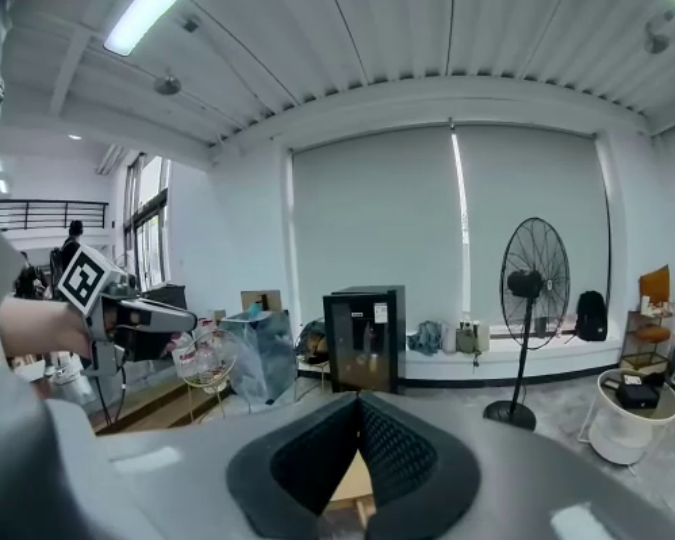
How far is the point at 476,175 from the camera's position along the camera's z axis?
1.544m

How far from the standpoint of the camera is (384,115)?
1.674 meters

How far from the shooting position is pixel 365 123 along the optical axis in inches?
70.55

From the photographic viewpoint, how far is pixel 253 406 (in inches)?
61.98

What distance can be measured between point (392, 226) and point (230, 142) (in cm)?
216.3

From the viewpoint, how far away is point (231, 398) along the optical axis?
168.8 centimetres

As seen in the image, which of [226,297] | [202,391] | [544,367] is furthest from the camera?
[226,297]

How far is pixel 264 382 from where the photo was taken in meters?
1.603

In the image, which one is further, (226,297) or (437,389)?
(226,297)

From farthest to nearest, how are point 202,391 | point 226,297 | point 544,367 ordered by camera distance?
point 226,297 > point 202,391 > point 544,367

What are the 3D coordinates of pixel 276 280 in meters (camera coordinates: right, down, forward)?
(-0.642, 0.108, 2.127)

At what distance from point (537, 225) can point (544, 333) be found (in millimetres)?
1350

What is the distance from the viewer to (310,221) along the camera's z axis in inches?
84.26

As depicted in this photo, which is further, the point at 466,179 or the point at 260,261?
the point at 260,261

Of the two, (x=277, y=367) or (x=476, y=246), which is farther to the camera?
(x=277, y=367)

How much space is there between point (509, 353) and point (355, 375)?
1.419m

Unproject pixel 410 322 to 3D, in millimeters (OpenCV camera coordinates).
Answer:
(706, 509, 1852)

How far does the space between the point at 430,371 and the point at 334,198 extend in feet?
6.268

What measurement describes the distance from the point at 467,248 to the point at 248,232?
2.253 m

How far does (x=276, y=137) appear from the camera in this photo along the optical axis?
6.685ft

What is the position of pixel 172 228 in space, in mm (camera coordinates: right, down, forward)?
(-2621, -707, 2821)

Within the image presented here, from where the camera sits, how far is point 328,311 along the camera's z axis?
1.070m

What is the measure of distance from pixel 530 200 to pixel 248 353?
2.890 metres
